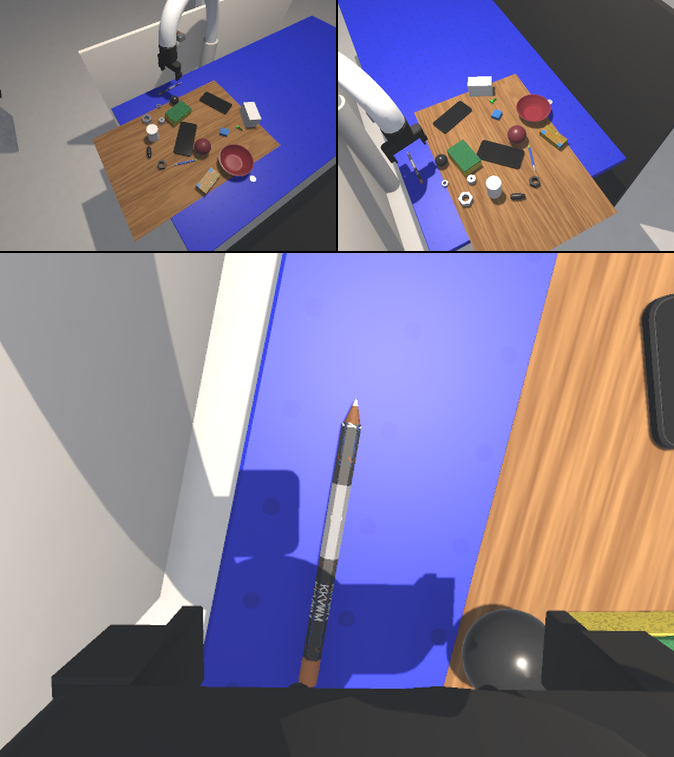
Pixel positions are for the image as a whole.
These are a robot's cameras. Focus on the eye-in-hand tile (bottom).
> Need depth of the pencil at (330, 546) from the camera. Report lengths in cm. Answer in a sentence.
The pencil at (330, 546) is at a depth of 24.2 centimeters.
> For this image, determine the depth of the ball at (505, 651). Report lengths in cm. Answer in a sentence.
The depth of the ball at (505, 651) is 22.1 centimeters.
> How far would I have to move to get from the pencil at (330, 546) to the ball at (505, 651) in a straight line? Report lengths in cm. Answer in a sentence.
The direct distance between the pencil at (330, 546) and the ball at (505, 651) works out to 8.6 centimeters.
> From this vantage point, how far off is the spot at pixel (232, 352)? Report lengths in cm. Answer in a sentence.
The spot at pixel (232, 352) appears at a camera distance of 93.5 centimeters.
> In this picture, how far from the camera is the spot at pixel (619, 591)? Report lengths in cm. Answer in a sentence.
The depth of the spot at pixel (619, 591) is 26.0 centimeters.
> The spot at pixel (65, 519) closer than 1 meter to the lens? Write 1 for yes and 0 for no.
1
